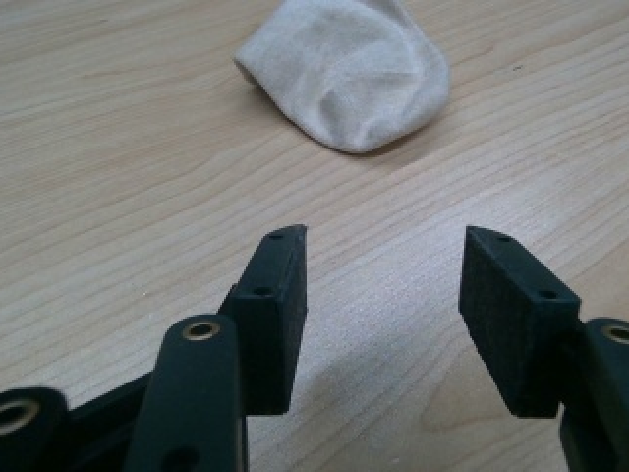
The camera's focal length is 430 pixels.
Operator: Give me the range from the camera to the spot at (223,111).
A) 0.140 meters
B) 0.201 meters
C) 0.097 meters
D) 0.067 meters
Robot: B
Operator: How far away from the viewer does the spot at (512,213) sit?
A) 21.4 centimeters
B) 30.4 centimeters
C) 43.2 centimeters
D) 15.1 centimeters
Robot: D
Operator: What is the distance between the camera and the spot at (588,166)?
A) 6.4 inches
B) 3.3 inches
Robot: A
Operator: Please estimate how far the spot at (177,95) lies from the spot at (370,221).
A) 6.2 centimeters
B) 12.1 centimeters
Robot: B
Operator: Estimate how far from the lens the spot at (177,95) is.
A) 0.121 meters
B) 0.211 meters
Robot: B
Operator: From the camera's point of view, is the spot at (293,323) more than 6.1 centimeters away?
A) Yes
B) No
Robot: A
